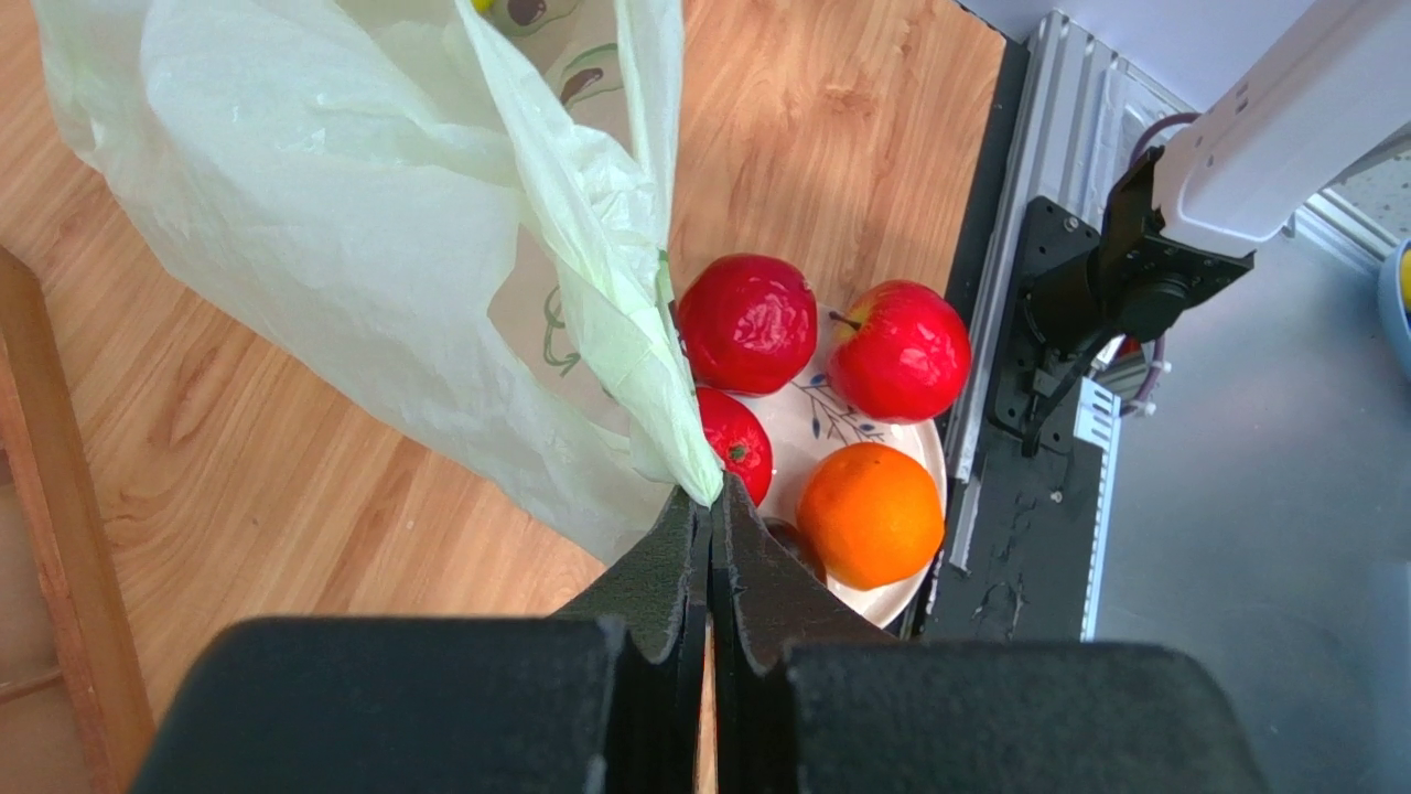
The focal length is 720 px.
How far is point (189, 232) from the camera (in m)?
0.14
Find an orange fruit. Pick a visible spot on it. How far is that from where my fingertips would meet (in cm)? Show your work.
Where the fingertips would meet: at (711, 495), depth ≈ 14.9 cm
Orange fruit: at (869, 503), depth ≈ 35.5 cm
Ahead = object depth - fingertip depth = 35.5 - 14.9 = 20.6 cm
Right of the fingertips ≈ 7.7 cm
Down from the fingertips ≈ 3.0 cm
Total distance = √(ahead² + right² + down²) = √(20.6² + 7.7² + 3.0²) = 22.2 cm
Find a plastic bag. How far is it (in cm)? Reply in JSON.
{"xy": [375, 174], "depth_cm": 14.1}
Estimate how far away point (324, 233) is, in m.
0.14
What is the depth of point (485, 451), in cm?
15.0
